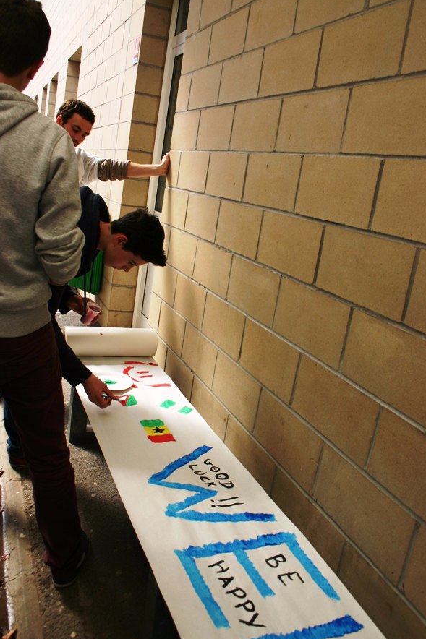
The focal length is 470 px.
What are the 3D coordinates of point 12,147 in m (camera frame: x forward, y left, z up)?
(1.09, 0.47, 0.41)

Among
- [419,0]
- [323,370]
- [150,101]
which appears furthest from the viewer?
[150,101]

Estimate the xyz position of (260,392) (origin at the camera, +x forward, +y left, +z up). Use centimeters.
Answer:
(165, -17, -26)

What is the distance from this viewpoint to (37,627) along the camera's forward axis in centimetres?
133

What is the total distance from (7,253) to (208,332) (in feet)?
3.38

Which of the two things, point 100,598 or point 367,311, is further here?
point 100,598

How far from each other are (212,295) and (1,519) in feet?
3.88

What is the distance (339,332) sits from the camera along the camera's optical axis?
1290 mm

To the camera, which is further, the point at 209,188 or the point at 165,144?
the point at 165,144

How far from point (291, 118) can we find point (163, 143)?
183 centimetres

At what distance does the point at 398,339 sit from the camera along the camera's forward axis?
1114 millimetres

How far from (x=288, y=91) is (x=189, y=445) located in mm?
1240

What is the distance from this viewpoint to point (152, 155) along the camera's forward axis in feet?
10.5

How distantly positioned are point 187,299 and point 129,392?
1.79 ft

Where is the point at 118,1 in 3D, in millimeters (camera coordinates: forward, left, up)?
(3714, 757, 2539)

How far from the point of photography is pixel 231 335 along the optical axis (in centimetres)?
185

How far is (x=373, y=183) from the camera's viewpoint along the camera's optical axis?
3.88 ft

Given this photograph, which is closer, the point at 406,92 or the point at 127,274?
the point at 406,92

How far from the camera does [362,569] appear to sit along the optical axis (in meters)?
1.21

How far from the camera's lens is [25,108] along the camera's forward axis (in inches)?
44.3

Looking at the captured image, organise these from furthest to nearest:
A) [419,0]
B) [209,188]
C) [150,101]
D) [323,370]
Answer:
[150,101] > [209,188] > [323,370] > [419,0]

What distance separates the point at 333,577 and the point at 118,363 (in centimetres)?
140

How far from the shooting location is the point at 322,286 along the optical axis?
1.35 m
